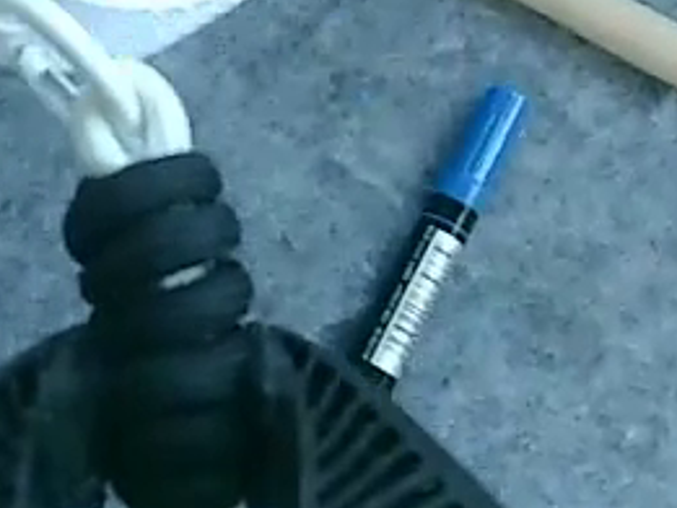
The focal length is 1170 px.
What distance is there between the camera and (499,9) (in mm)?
235

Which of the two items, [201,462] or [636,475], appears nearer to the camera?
[201,462]

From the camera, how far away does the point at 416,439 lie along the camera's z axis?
0.359 ft

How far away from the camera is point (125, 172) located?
12.0 centimetres

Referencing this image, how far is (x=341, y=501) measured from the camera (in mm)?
102

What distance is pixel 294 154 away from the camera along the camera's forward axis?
0.226 meters

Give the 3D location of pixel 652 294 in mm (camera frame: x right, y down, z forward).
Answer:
(60, 7, 232)

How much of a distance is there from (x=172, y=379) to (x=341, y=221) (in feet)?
0.362

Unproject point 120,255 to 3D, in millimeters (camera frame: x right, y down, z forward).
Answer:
(-23, 0, 120)

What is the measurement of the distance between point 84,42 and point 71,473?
0.144 ft

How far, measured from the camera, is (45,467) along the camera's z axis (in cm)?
10.8

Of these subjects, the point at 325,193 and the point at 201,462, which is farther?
the point at 325,193

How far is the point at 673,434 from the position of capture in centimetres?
22.9

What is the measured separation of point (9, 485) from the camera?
0.331 ft

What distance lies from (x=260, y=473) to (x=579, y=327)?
4.74 inches

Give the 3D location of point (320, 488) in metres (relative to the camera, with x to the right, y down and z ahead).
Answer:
(-0.002, 0.020, 0.103)

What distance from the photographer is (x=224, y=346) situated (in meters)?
0.121

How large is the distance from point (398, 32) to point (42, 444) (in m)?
0.144

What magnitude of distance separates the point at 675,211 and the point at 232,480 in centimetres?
13.9

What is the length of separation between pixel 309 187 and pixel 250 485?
108 millimetres
